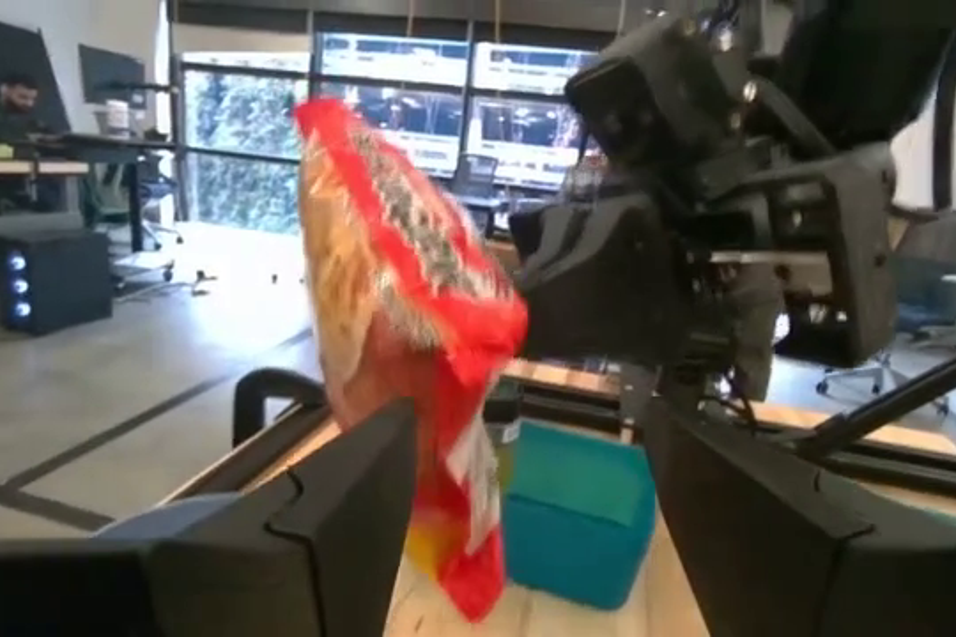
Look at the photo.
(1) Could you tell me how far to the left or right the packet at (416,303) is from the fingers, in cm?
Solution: That's 2.9 centimeters left.
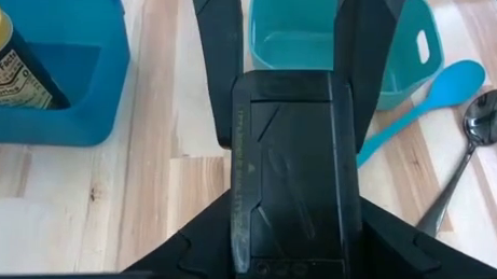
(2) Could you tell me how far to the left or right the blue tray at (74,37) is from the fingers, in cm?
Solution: That's 18.5 centimeters left.
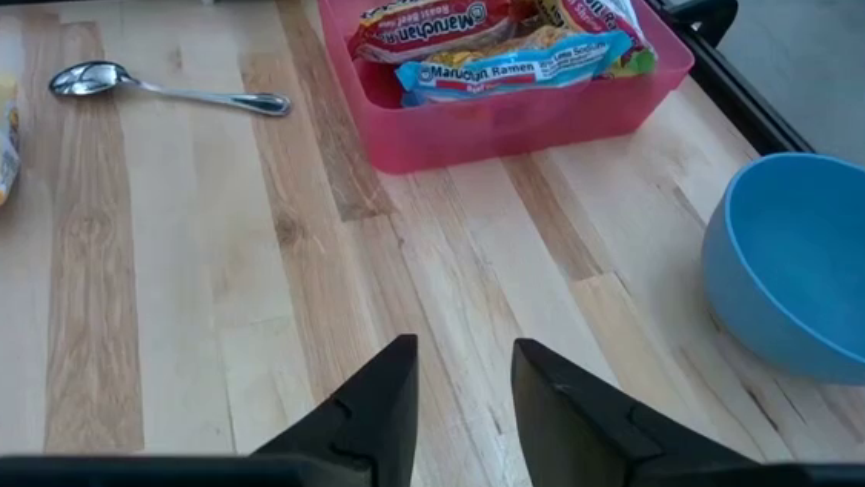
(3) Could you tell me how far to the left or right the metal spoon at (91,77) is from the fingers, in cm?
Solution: That's 25.9 centimeters left.
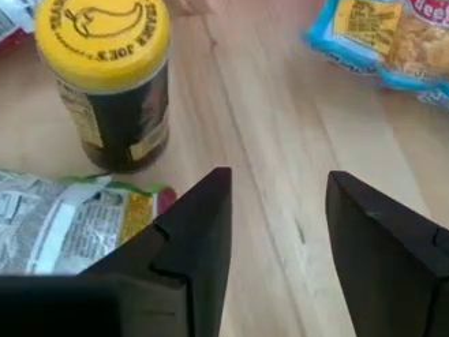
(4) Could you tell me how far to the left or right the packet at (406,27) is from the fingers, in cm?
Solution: That's 8.8 centimeters right.
